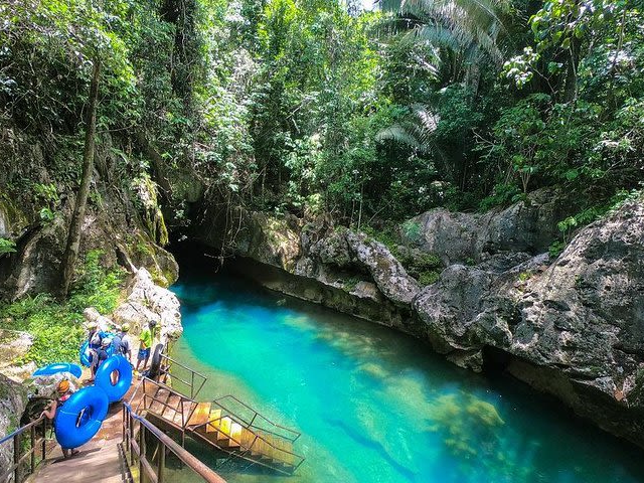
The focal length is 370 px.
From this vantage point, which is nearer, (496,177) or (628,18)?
(628,18)

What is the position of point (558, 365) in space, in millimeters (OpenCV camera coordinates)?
(4953, 2603, 7930)

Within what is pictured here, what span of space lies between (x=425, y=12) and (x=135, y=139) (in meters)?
11.4

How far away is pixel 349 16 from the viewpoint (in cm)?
1449

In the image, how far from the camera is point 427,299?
11.0 meters

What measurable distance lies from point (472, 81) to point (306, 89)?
640 centimetres

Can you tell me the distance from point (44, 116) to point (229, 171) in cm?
602

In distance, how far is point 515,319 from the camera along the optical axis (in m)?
8.87

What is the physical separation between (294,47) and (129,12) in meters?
6.82

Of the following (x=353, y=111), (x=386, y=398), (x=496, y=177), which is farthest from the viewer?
(x=353, y=111)

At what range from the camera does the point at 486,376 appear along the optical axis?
10361 millimetres

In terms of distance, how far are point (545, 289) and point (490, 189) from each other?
5970 millimetres

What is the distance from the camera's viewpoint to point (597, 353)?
742cm

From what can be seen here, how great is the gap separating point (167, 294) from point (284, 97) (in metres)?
9.42

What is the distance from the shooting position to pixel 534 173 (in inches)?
429

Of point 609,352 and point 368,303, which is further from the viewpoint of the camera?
point 368,303

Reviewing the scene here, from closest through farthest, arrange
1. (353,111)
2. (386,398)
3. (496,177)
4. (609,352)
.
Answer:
(609,352), (386,398), (496,177), (353,111)

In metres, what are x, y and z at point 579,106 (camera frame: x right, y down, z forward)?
(6.24, -3.29, 9.22)

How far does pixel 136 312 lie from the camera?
832 cm

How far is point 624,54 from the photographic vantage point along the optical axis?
883 centimetres

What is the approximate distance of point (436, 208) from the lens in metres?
13.8

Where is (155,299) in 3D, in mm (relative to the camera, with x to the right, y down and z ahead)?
(-4080, 1413, 8888)

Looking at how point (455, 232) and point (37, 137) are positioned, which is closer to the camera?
point (37, 137)
